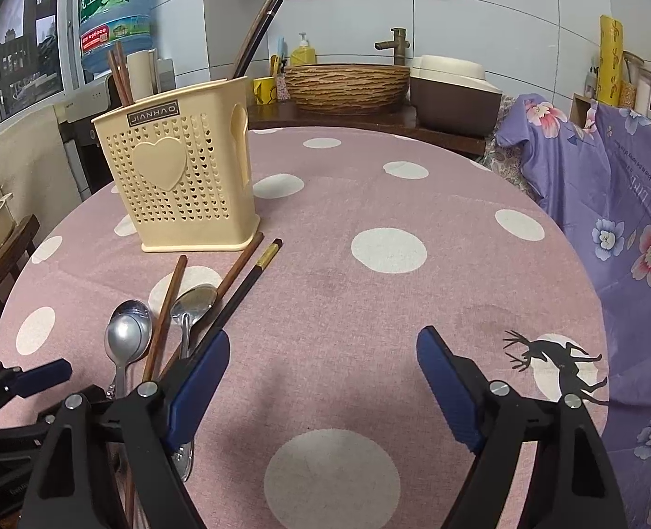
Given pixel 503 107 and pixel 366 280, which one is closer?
pixel 366 280

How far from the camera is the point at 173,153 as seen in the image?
0.198 metres

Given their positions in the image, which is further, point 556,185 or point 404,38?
point 404,38

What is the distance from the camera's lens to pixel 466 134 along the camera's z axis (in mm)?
572

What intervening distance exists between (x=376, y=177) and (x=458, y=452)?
1.136 feet

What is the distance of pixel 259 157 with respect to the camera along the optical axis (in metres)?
0.463

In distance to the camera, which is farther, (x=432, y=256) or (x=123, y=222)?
(x=123, y=222)

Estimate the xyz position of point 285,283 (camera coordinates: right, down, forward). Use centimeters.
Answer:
(-3.3, 1.6, 23.3)

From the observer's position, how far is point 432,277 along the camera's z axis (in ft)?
0.763

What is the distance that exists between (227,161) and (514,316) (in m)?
0.264

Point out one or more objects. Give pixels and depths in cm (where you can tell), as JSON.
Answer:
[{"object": "utensils", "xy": [129, 335], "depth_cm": 17.1}, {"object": "woven basin", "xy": [346, 85], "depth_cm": 61.6}, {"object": "purple floral cloth", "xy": [626, 213]}]

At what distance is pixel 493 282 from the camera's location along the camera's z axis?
0.735 ft

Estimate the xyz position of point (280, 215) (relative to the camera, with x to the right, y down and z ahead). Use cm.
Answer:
(-5.0, -5.4, 31.3)

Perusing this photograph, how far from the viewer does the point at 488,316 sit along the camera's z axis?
0.196 m

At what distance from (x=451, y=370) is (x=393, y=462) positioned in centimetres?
8.5

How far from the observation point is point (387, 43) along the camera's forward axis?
728mm

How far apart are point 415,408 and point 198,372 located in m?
0.126

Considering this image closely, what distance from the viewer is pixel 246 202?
0.258 meters
